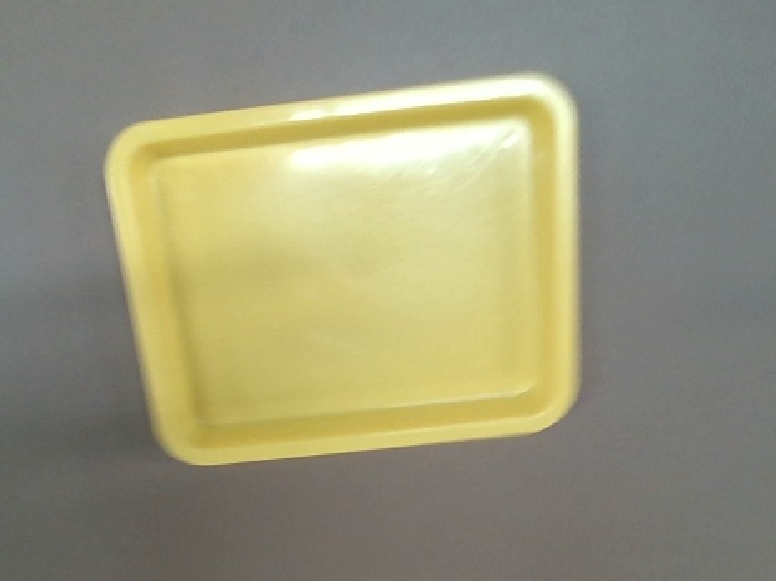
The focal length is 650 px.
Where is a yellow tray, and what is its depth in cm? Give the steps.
Position in the image: (349, 268)
Edges: (129, 301), (575, 247)
Apparent size = sqrt((575 - 129)**2 + (301 - 247)**2) = 449 px
Real size ~ 33.5 cm
Depth = focal length * real size / apparent size = 650 * 33.5 / 449 = 48.5 cm
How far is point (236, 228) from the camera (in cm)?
49.4
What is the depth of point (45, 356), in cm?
52.8
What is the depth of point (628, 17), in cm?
44.3
